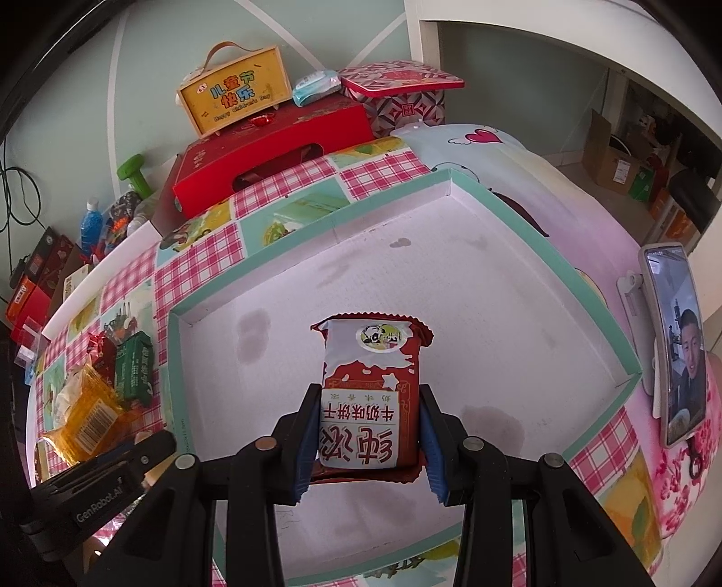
Pixel (x=469, y=153) or pixel (x=186, y=426): which one is nearer the camera?
[1] pixel (x=469, y=153)
[2] pixel (x=186, y=426)
Answer: 2
Length of the straight line joining pixel (x=469, y=153) and pixel (x=493, y=345)?
[1] 150mm
[2] 254mm
Answer: 2
Which has the lower depth value, pixel (x=224, y=371) or pixel (x=248, y=500)?
[1] pixel (x=224, y=371)
[2] pixel (x=248, y=500)
Answer: 2
